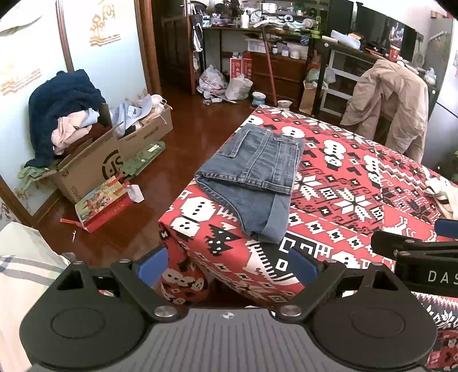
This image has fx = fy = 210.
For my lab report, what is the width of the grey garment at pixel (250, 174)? 18.5 centimeters.
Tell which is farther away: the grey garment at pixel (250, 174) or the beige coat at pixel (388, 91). The beige coat.
